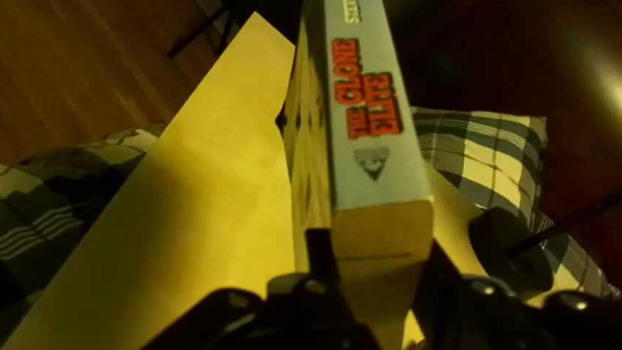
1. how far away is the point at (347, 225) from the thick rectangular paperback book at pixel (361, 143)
~25 millimetres.
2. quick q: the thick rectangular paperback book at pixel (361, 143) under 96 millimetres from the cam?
Nope.
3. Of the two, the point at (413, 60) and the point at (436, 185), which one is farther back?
The point at (413, 60).
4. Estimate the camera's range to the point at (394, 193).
~140 millimetres.
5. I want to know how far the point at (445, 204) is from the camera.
~665 millimetres.
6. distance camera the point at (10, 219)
~717 millimetres.
